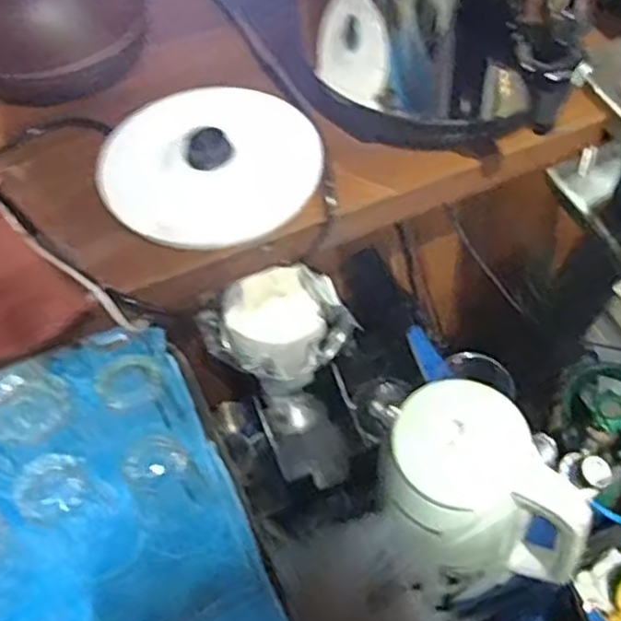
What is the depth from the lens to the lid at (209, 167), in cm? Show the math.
Edge pixels: (94, 171), (324, 170)
Physical size across the line of sight ~ 17.3 cm
Size in pixels = sqrt((324 - 94)**2 + (171 - 170)**2) = 230 px
Focal length ~ 700 px
Depth = focal length * physical size / size in pixels = 700 * 17.3 / 230 = 52.7 cm
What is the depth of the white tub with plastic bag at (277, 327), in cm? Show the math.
Edge pixels: (234, 368), (327, 276)
Physical size across the line of sight ~ 15.5 cm
Size in pixels = sqrt((327 - 234)**2 + (368 - 276)**2) = 131 px
Depth = focal length * physical size / size in pixels = 700 * 15.5 / 131 = 82.8 cm
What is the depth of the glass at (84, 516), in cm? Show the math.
Edge pixels: (19, 477), (136, 551)
Physical size across the line of sight ~ 12.9 cm
Size in pixels = sqrt((136 - 19)**2 + (551 - 477)**2) = 138 px
Depth = focal length * physical size / size in pixels = 700 * 12.9 / 138 = 65.4 cm
